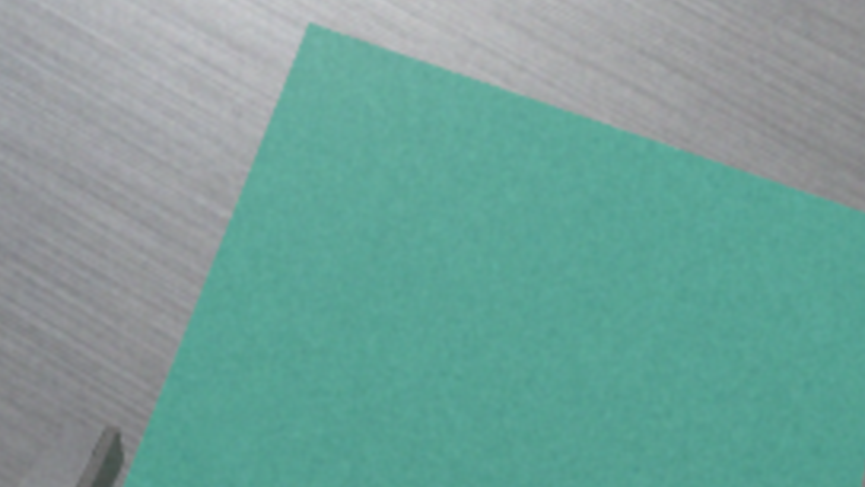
Is the tile at a distance of less than 1.3 centimeters from the tips of the gripper fingers?
a) No
b) Yes
Answer: a
The spot at x=294, y=364 sits on which side of the fingers, left or right?
a) left
b) right
Answer: a
In camera terms, does the TCP go up or down to point at the spot at x=151, y=192?
a) down
b) up
Answer: b
Depth of the spot at x=294, y=364 from the viewer?
a) 7.3 centimeters
b) 15.9 centimeters
c) 3.4 centimeters
Answer: b
What's the left-right separation from the fingertips to the spot at x=151, y=192?
a) right by 6.0 centimeters
b) left by 6.0 centimeters
Answer: b
The spot at x=151, y=192 — how far ahead of the fingertips along the approach axis?
a) 4.1 centimeters
b) 5.8 centimeters
Answer: a
